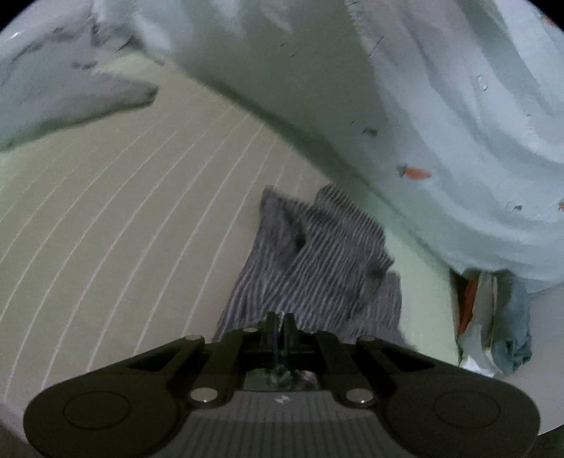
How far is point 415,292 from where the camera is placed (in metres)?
0.56

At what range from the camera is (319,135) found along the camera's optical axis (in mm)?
511

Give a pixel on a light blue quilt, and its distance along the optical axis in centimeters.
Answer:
[440,123], 34.4 centimeters

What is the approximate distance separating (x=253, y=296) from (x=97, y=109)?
360 mm

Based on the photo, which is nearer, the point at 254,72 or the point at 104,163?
the point at 104,163

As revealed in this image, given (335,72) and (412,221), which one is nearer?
(335,72)

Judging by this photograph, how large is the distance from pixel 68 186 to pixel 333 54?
0.43 meters

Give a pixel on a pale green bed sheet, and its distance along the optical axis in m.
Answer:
(123,197), 0.274 m

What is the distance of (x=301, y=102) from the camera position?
1.463 ft

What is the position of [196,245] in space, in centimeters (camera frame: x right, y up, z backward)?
(-10.8, 0.9, -30.9)

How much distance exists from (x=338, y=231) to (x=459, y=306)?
605 millimetres

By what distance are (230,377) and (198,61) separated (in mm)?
565

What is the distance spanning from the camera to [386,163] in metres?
0.47

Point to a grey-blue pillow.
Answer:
(63,91)

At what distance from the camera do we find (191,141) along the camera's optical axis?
0.37m

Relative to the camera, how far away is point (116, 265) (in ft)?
0.79

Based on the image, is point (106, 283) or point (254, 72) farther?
point (254, 72)

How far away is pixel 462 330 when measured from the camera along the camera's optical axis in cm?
61.2

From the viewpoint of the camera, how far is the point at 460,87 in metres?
0.28

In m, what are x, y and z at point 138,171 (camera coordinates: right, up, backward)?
(-0.195, 0.109, -0.300)
